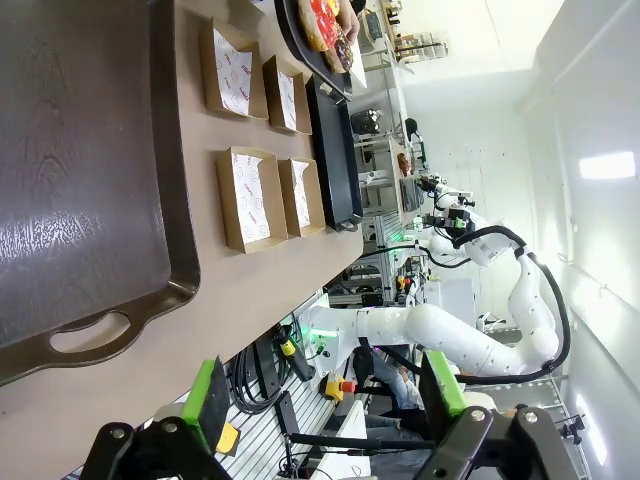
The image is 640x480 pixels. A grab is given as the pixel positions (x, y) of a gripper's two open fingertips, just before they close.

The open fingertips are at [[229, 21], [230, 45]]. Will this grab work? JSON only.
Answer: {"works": true}

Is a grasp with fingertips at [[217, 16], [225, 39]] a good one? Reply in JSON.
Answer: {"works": true}

